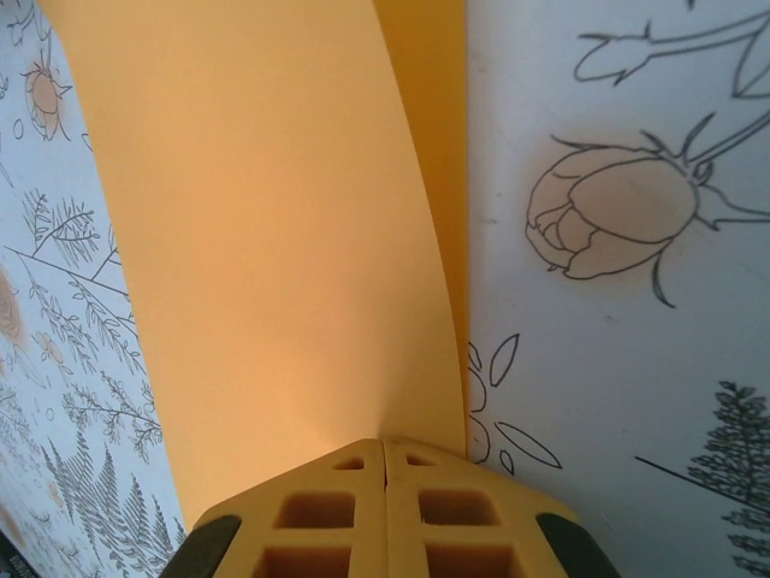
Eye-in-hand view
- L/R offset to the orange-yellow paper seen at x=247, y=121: 1 in to the left
